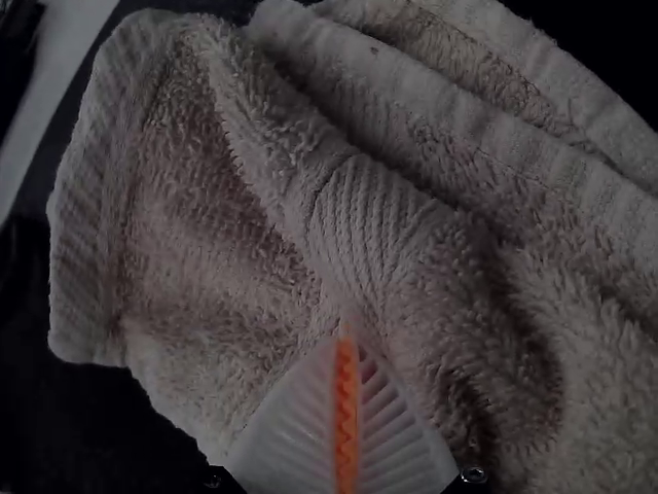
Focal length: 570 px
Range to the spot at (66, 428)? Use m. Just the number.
0.231
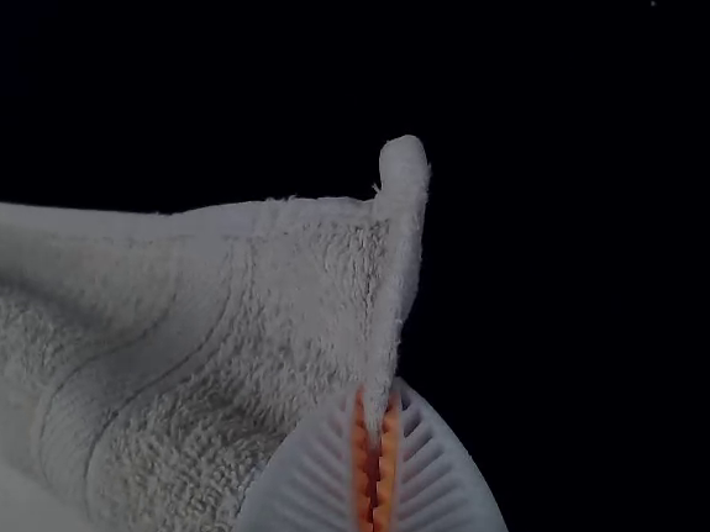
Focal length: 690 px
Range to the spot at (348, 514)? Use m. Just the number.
0.096
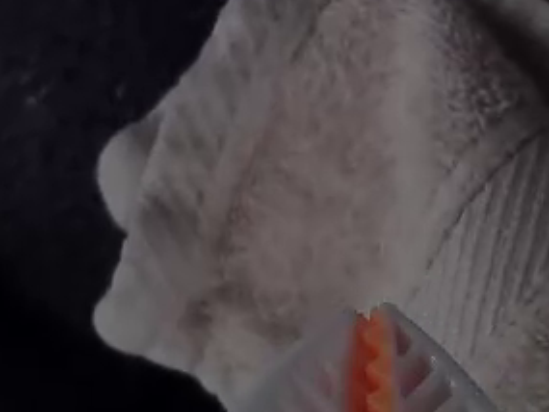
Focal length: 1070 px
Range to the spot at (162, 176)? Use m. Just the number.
0.230
